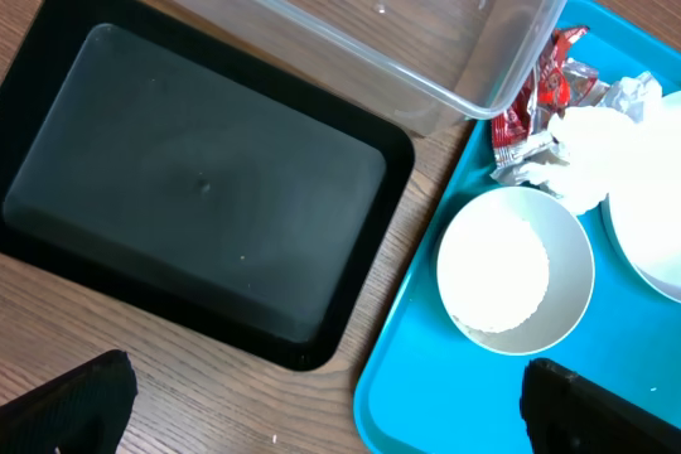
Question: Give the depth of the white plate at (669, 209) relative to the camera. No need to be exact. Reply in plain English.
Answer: From the lens, the white plate at (669, 209) is about 360 mm away.

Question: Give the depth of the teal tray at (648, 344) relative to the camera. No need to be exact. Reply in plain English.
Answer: From the lens, the teal tray at (648, 344) is about 354 mm away.

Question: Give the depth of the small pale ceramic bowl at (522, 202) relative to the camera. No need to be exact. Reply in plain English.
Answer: From the lens, the small pale ceramic bowl at (522, 202) is about 312 mm away.

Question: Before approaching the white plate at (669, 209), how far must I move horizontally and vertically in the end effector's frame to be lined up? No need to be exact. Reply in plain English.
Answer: To center the white plate at (669, 209) on the tool axis, the gripper moves 301 mm to the right and 71 mm down.

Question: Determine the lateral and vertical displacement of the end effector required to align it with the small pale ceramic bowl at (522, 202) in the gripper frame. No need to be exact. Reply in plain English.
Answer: The in-plane displacement from the gripper axis to the small pale ceramic bowl at (522, 202) amounts to 148 mm to the right and 47 mm down.

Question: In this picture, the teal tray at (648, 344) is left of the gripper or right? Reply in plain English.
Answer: The lateral correction needed for the teal tray at (648, 344) is to the right.

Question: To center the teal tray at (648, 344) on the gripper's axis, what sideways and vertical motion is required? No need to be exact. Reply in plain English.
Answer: In the gripper frame, pointing the fingers straight at the teal tray at (648, 344) calls for a shift of 279 mm to the right and 175 mm down.

